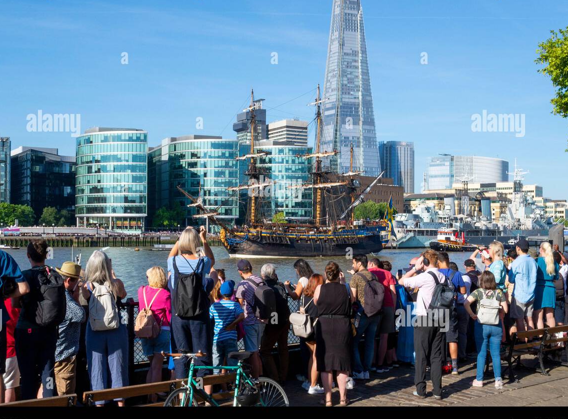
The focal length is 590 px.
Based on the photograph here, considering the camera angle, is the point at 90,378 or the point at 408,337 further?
the point at 408,337

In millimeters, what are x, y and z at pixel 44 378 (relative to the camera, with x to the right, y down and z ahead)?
(-2744, 1937, 6768)

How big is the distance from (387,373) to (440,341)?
200 centimetres

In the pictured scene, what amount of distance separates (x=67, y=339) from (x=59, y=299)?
727mm

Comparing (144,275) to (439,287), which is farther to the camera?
(144,275)

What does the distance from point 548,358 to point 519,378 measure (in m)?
1.67

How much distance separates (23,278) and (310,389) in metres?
4.67

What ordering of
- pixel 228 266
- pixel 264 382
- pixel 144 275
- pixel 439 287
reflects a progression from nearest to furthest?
pixel 264 382
pixel 439 287
pixel 144 275
pixel 228 266

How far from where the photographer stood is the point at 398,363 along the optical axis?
1122 centimetres

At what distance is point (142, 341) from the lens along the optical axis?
8.18 meters

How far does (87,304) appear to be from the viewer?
7.33 m

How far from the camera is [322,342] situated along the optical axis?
836cm

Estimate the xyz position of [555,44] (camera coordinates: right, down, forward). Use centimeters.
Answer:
(1039, -629, 2293)

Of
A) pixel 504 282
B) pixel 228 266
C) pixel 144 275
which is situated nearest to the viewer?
pixel 504 282

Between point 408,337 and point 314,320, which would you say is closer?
point 314,320

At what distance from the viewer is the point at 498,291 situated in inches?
373

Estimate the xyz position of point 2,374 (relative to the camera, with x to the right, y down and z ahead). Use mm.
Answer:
(-2989, 1748, 6269)

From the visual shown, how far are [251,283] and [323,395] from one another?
200 centimetres

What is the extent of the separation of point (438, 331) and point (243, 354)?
365 centimetres

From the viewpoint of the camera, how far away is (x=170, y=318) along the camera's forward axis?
7.97 m

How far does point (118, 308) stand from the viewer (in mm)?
7317

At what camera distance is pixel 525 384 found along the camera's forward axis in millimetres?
9675

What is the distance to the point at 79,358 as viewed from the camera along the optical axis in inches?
308
